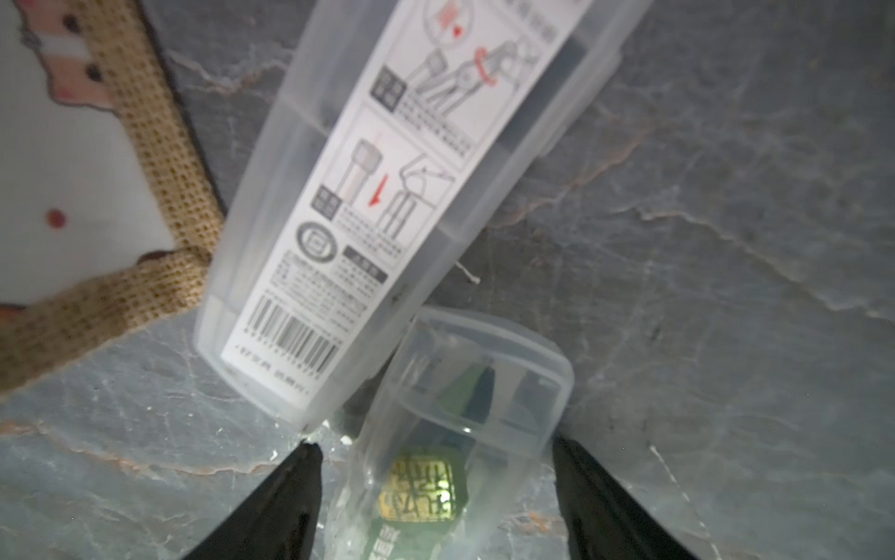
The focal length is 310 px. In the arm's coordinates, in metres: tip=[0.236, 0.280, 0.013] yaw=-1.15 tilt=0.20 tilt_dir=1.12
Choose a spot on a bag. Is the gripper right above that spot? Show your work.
Bag: at (72, 169)
Spot straight below the gripper: (441, 458)
Offset right in the picture ≈ -0.082 m
Offset up in the picture ≈ 0.077 m
Picture right, in the arm's axes = (cos(yaw), sin(yaw)) = (cos(-1.15), sin(-1.15)) = (0.408, -0.913)
Picture up, in the arm's axes = (-sin(yaw), cos(yaw)) = (0.913, 0.408)
Move = offset right × picture right + offset up × picture up = -0.082 × (0.408, -0.913) + 0.077 × (0.913, 0.408) = (0.037, 0.106) m
New position = tip + move = (0.236, 0.280) + (0.037, 0.106) = (0.273, 0.386) m
Length of the move = √(0.037² + 0.106²) = 0.112 m
Lined up (within 0.02 m)? 0.112 ≥ 0.02, so no
